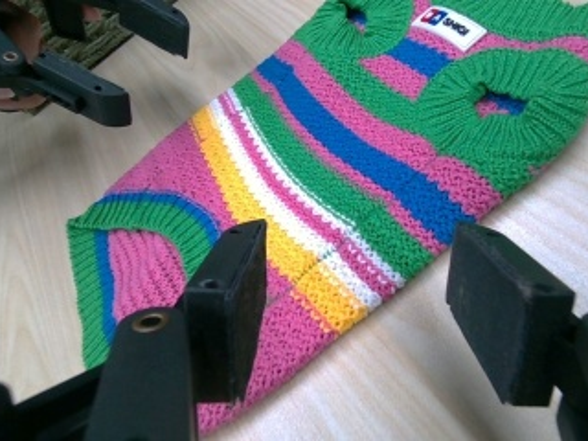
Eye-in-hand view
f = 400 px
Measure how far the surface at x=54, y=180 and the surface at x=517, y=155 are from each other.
I'd say 0.291 metres.

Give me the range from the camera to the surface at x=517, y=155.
Approximately 0.140 metres.

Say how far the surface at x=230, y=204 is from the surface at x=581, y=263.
The distance is about 0.144 metres.

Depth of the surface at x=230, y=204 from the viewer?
Around 0.195 metres.

